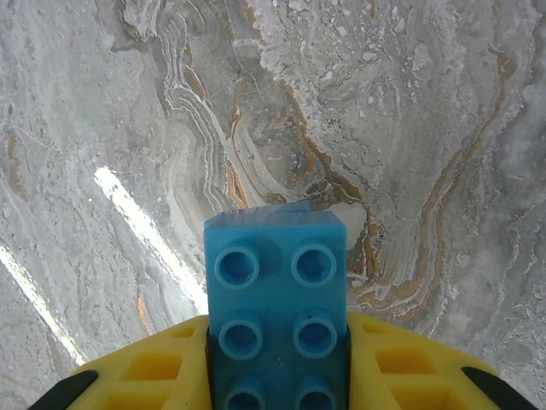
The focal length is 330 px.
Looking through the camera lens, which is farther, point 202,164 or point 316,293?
point 202,164

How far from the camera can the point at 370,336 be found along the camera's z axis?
75 mm

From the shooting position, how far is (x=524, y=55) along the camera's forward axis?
13.4 centimetres

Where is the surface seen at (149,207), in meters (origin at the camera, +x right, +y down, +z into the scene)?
(-0.061, 0.001, 0.163)

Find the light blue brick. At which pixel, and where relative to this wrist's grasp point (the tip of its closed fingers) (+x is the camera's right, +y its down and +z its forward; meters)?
[278, 290], offset (0.000, -0.016, -0.017)

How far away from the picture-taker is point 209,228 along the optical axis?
0.08 metres

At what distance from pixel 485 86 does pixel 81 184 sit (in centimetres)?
19.1

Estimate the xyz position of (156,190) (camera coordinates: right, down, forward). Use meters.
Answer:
(-0.057, -0.007, 0.161)

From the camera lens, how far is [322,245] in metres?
0.07

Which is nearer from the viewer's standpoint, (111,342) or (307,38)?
(307,38)

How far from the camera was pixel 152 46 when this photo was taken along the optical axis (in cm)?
15.3

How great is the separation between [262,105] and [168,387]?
120mm

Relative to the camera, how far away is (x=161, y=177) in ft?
0.53

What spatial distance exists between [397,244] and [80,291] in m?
0.16

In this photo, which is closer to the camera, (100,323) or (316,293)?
(316,293)

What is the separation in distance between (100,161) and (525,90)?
0.19 meters

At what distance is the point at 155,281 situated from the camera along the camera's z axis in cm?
16.7

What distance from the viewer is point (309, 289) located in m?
0.08
